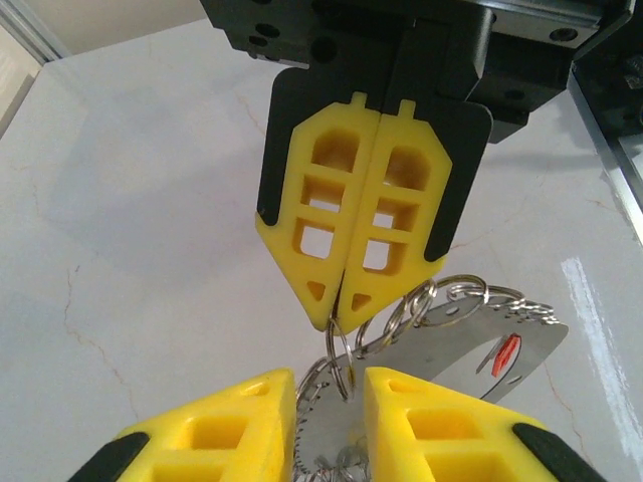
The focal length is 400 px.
**Question:** How far into the scene is the point at column 25, row 233, counting from the camera in inches? Roughly is fine.
**Answer:** 17 inches

**Question:** between the point at column 247, row 432 and the point at column 46, row 352 which is further from camera
**Answer:** the point at column 46, row 352

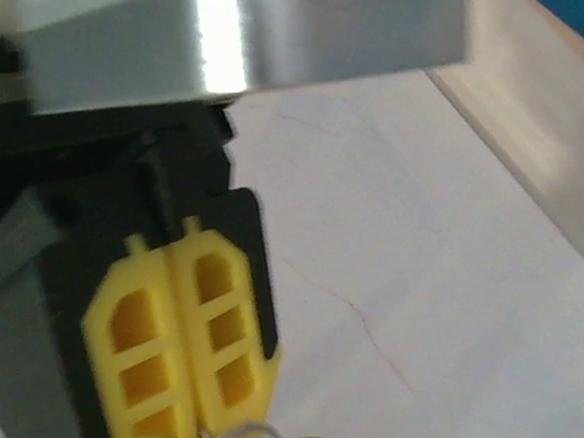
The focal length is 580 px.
**Question:** How far into the scene is the point at column 490, row 52, counting from the camera in inches? Roughly is fine.
**Answer:** 29 inches

**Question:** between the point at column 53, row 169 and the point at column 495, row 237 which is further from camera
**Answer:** the point at column 495, row 237

